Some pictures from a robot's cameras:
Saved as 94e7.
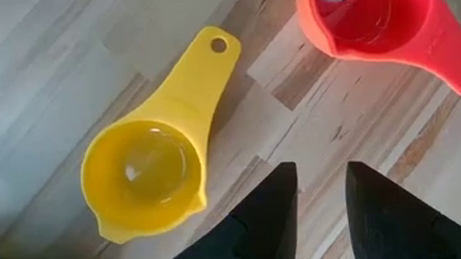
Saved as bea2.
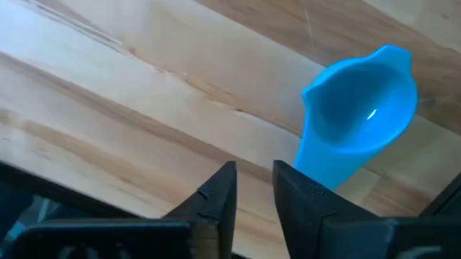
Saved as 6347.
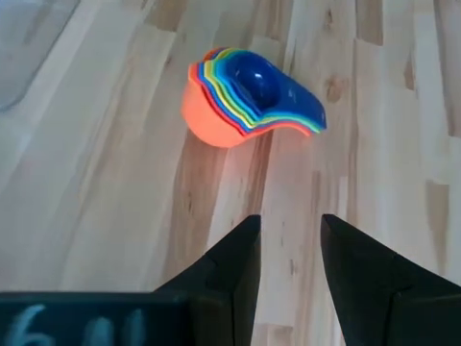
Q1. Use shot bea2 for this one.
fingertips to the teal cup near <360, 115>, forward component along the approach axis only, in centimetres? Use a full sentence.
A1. The forward distance from the fingertips along the gripper's axis to the teal cup near <360, 115> is 5.5 cm.

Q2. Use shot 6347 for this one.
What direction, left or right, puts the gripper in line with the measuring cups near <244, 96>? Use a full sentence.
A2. The lateral correction needed for the measuring cups near <244, 96> is to the left.

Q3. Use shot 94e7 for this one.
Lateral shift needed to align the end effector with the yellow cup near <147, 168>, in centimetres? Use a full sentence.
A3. The TCP must translate sideways to align with the yellow cup near <147, 168>, by 10.7 cm left.

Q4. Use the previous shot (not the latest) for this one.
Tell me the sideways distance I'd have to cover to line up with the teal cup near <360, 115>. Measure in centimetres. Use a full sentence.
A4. Compared with the fingertips, the teal cup near <360, 115> sits off to the side by 7.4 cm right.

